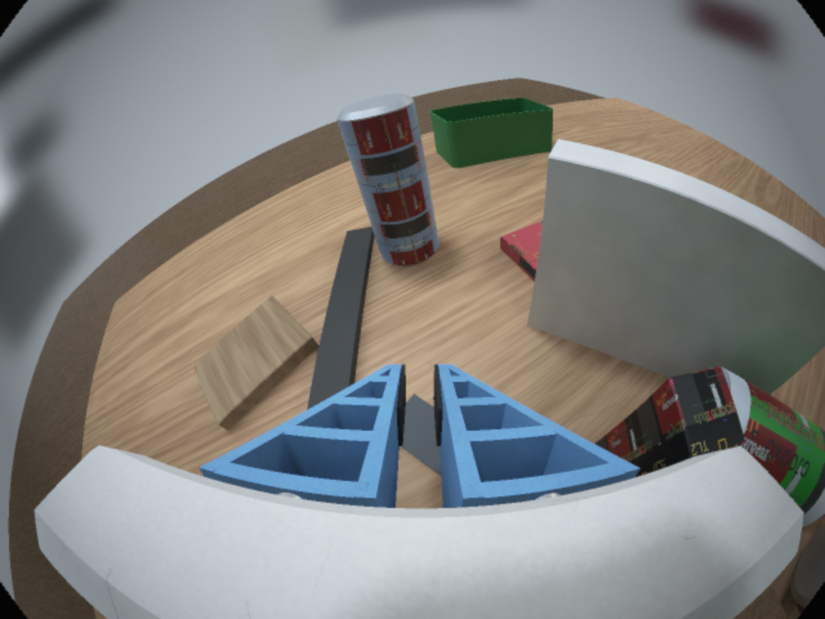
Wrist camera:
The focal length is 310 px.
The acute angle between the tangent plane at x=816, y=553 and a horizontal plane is 90°.
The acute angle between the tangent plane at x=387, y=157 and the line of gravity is 0°.
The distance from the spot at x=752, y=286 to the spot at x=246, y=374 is 31cm.
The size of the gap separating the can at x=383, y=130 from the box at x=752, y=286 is 9cm.
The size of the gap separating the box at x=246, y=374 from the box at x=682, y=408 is 20cm.
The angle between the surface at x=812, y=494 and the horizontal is 44°.
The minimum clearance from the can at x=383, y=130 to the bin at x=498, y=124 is 14cm.
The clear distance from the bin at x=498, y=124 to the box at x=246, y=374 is 27cm.
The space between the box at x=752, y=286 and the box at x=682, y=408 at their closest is 5cm.
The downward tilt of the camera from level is 49°.
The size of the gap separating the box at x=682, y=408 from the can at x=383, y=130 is 19cm.
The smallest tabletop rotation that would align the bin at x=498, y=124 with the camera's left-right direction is 14°.
